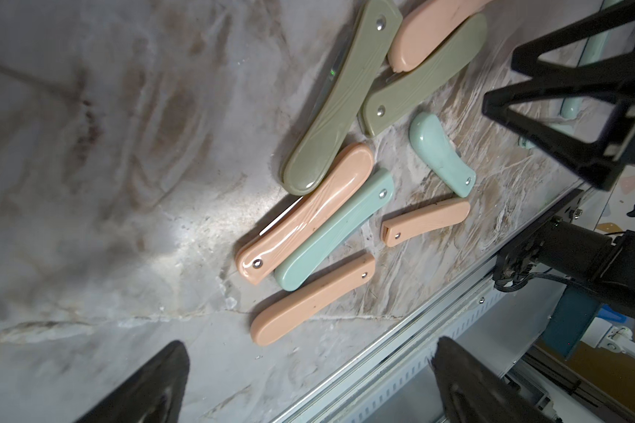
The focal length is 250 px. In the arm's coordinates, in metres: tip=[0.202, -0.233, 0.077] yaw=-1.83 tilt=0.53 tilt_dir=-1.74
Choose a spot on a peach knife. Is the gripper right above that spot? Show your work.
Peach knife: at (262, 254)
Where the gripper would land: (261, 270)
Gap right in the picture ≈ 0.002 m
Gap up in the picture ≈ 0.010 m
Picture right, in the arm's axes = (cos(yaw), sin(yaw)) = (cos(-1.83), sin(-1.83)) = (-0.256, -0.967)
Picture up, in the arm's axes = (-sin(yaw), cos(yaw)) = (0.967, -0.256)
Move = gap right * picture right + gap up * picture up = 0.002 * (-0.256, -0.967) + 0.010 * (0.967, -0.256) = (0.009, -0.004) m
Target = tip + move = (0.202, -0.233) + (0.009, -0.004) = (0.211, -0.237) m
Length of the move = sqrt(0.009^2 + (-0.004)^2) = 0.010 m
Lined up (within 0.02 m)? 0.010 < 0.02, so yes
